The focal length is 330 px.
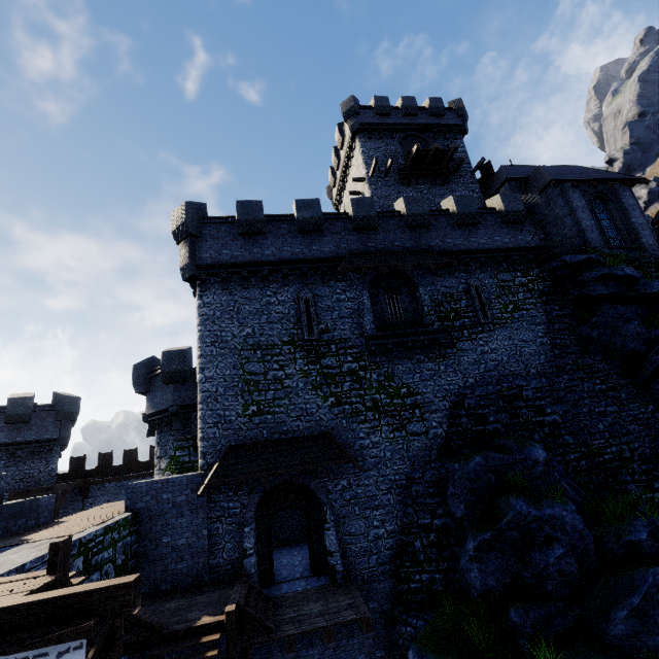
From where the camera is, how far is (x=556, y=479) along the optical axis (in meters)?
13.1

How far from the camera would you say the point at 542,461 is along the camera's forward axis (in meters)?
12.7

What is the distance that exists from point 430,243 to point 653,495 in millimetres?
15178

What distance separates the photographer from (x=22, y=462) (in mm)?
23422

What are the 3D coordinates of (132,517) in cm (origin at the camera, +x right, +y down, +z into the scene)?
(-725, 691, 1212)

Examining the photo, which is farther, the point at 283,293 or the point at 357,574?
the point at 283,293

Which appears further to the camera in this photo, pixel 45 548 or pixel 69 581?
pixel 45 548

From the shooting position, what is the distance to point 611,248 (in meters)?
19.9

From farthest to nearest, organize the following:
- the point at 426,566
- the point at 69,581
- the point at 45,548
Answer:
the point at 426,566 > the point at 45,548 > the point at 69,581

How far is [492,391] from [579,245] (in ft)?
37.9

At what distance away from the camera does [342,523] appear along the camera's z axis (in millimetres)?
13531

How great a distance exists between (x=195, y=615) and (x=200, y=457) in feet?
17.2

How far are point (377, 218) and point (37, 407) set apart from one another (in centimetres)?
2788

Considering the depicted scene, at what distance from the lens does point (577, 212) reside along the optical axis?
2044 cm

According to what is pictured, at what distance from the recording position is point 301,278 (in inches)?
664

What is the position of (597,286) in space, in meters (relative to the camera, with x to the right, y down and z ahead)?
(14.31, -2.28, 17.58)

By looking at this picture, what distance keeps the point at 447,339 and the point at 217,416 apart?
11628 mm

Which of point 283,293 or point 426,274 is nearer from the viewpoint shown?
point 283,293

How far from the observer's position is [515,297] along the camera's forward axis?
59.8ft

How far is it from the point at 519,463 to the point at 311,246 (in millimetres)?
13319

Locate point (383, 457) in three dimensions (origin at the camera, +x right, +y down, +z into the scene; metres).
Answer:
(2.39, 5.67, 14.58)

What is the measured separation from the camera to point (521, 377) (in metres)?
16.5

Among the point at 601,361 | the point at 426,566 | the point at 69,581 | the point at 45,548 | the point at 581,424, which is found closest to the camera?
the point at 69,581
